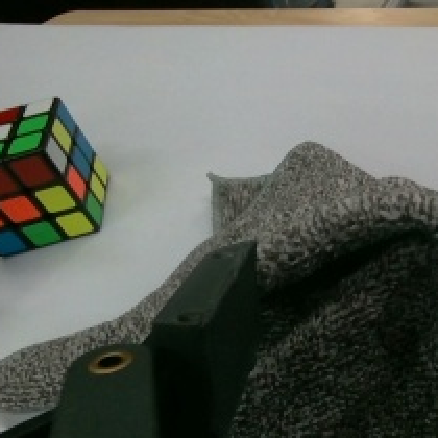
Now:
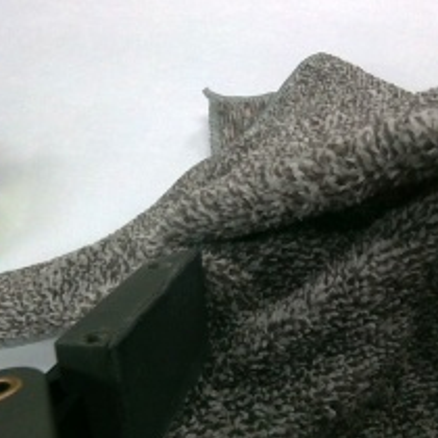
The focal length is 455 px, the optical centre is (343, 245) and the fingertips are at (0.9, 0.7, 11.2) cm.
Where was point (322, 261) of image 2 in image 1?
[293, 325]
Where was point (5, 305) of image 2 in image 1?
[36, 378]
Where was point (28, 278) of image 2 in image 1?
[55, 352]
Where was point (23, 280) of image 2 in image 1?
[52, 354]
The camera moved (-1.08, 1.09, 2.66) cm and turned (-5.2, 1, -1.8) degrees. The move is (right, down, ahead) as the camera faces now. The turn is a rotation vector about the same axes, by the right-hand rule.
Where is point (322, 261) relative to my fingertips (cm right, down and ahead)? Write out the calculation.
Match in image 1: (293, 325)
Lens distortion: small
Corrected for the turn = (293, 325) rotated by (5.2, -1, 1.8) degrees = (284, 281)
Parallax in x = 284 − 322 = -38 px
Pixels from centre = 284 − 343 = -59 px
Depth = (focal length × move right − pixels from centre × move ahead) / parallax = (455 × (-1.08) − (-59) × 2.66) / (-38) = (-491.4 − (-156.94)) / (-38) = -334.46 / (-38) = 8.8 cm
Right of the camera = (x − centre x) × depth / focal length = (322 − 343) × 8.8 / 455 = -0.4 cm
Down from the camera = (y − centre y) × depth / focal length = (261 − 245) × 8.8 / 455 = 0.3 cm
Offset = (right, down, depth) − fingertips = (-0.4, 0.3, 8.8) − (0.9, 0.7, 11.2) = (-1.3, -0.4, -2.4) cm
Between the fingers? maybe
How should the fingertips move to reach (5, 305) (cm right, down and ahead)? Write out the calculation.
Match in image 1: (36, 378)
Lens distortion: small
Corrected for the turn = (36, 378) rotated by (5.2, -1, 1.8) degrees = (28, 326)
Parallax in x = 28 − 5 = 23 px
Pixels from centre = 28 − 343 = -315 px
Depth = (focal length × move right − pixels from centre × move ahead) / parallax = (455 × (-1.08) − (-315) × 2.66) / 23 = (-491.4 − (-837.9)) / 23 = 346.5 / 23 = 15.1 cm
Right of the camera = (x − centre x) × depth / focal length = (5 − 343) × 15.1 / 455 = -11.2 cm
Down from the camera = (y − centre y) × depth / focal length = (305 − 245) × 15.1 / 455 = 2.0 cm
Offset = (right, down, depth) − fingertips = (-11.2, 2.0, 15.1) − (0.9, 0.7, 11.2) = (-12.1, 1.3, 3.9) cm
Between the fingers? no
